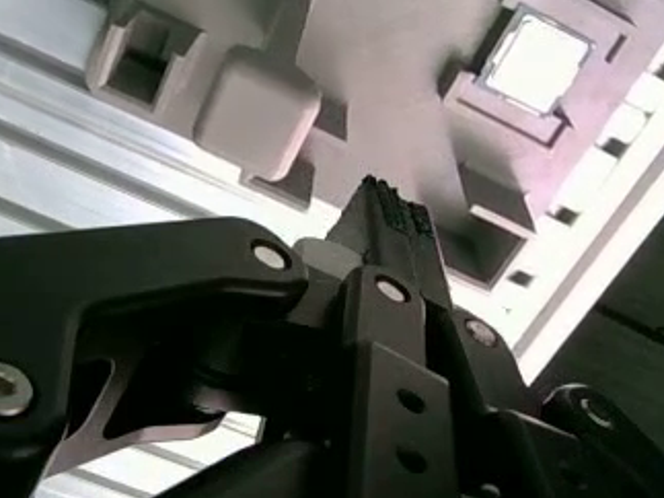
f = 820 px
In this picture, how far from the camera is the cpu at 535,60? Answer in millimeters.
About 344 millimeters.

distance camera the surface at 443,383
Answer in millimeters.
About 103 millimeters.

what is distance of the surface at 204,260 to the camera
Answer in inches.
About 4.3 inches.

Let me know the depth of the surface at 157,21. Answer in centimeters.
About 34.3 centimeters.

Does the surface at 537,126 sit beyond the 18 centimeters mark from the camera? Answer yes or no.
Yes.

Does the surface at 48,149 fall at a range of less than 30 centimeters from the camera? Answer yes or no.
No.

